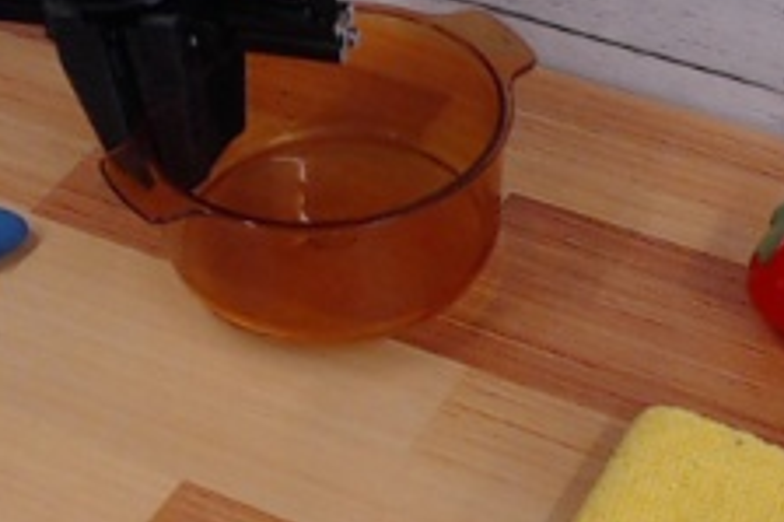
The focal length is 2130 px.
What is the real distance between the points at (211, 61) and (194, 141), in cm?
2.1
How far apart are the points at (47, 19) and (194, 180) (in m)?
0.050
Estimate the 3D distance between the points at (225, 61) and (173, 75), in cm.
1.4
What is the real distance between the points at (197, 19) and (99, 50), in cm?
2.8
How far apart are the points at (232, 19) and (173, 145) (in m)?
0.037
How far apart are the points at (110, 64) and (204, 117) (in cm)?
2.5
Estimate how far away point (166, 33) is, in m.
0.470
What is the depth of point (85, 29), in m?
0.478
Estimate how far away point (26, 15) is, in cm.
49.6
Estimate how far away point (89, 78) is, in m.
0.489
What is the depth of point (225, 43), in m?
0.478
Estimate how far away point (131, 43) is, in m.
0.495
